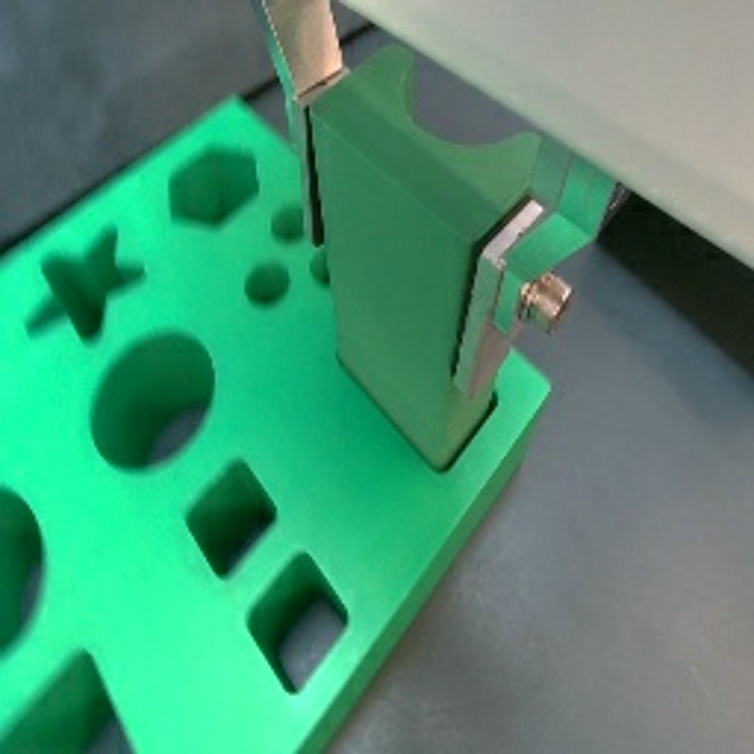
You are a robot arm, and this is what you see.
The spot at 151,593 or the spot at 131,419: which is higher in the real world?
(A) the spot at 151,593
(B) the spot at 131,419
A
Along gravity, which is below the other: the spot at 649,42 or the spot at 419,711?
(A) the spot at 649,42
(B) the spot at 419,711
B
